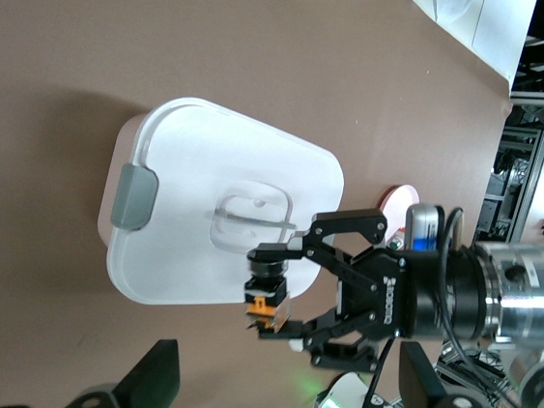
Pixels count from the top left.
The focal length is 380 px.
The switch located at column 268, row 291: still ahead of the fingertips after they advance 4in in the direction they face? yes
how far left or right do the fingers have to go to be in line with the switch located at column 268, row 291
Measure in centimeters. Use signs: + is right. -2.8
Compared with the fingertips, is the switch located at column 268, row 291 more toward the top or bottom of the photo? top
